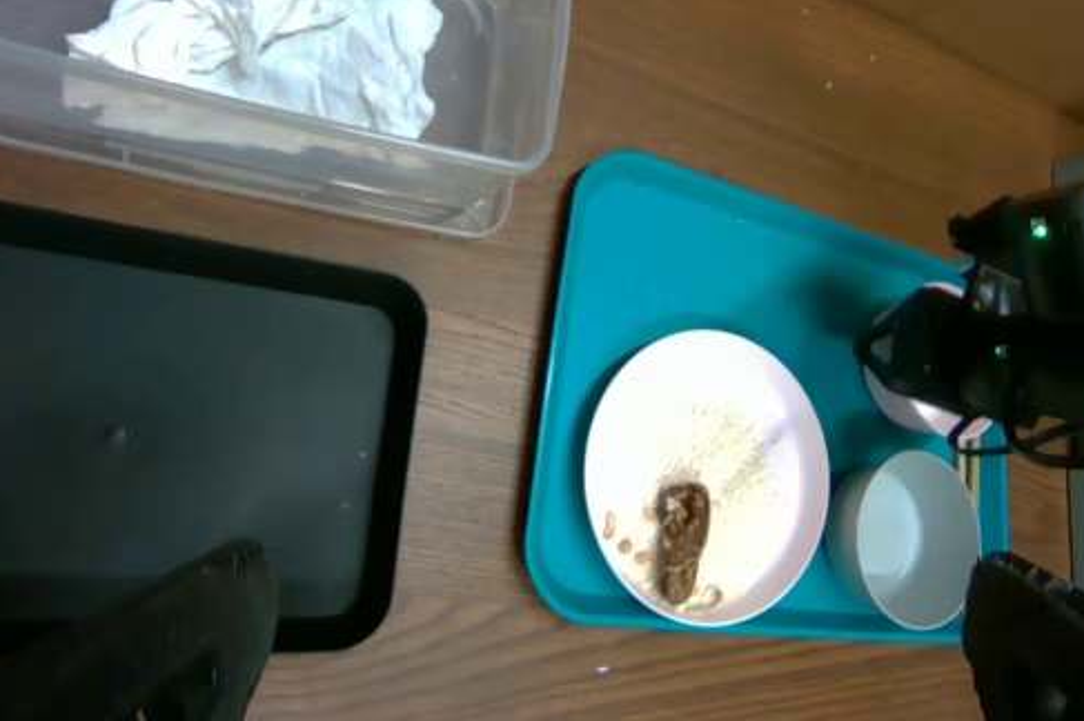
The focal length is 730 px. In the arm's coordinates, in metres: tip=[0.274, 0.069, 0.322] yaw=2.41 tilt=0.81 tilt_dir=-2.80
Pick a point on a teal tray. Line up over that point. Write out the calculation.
Teal tray: at (697, 254)
Going straight down, the gripper lands at: (342, 511)
Gap right in the picture ≈ 0.223 m
Gap up in the picture ≈ 0.178 m
Picture right, in the arm's axes = (cos(yaw), sin(yaw)) = (cos(2.41), sin(2.41)) = (-0.744, 0.668)
Picture up, in the arm's axes = (-sin(yaw), cos(yaw)) = (-0.668, -0.744)
Move = gap right × picture right + gap up × picture up = 0.223 × (-0.744, 0.668) + 0.178 × (-0.668, -0.744) = (-0.285, 0.017) m
Target = tip + move = (0.274, 0.069) + (-0.285, 0.017) = (-0.011, 0.086) m
Distance to move = √((-0.285)² + 0.017²) = 0.286 m
Already lined up (within 0.02 m)? 0.286 ≥ 0.02, so no
